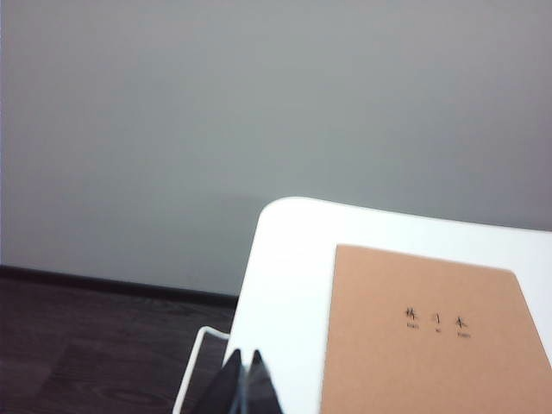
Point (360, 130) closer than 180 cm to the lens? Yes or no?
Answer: yes
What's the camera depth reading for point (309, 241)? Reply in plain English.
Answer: Depth: 42.1 cm.
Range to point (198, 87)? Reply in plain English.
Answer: Somewhere near 74.9 cm.
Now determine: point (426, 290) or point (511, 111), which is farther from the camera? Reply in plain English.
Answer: Point (511, 111), I'd say.
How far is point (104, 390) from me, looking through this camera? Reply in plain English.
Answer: 94.2 cm.
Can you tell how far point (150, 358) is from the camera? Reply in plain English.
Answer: Around 101.1 cm.
